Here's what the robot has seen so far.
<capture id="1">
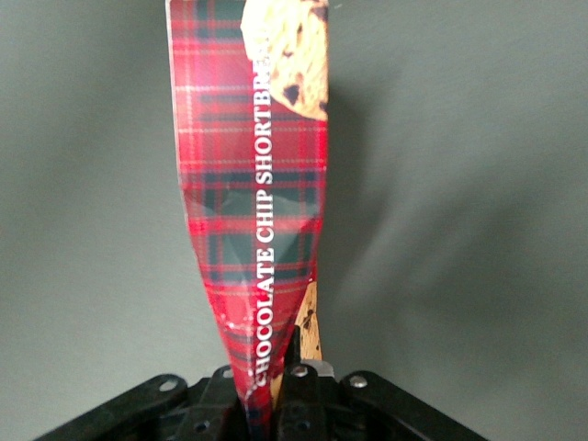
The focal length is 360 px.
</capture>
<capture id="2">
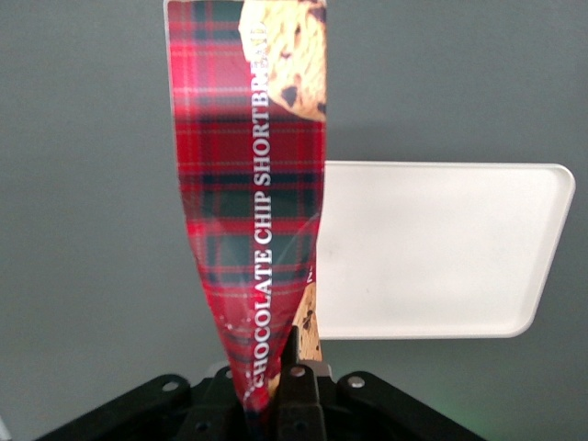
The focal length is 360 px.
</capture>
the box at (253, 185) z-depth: 8cm
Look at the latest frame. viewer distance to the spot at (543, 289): 52cm
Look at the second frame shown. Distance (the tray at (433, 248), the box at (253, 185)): 45cm
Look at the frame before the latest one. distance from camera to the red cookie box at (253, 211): 8cm
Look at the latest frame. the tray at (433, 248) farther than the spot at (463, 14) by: 11cm
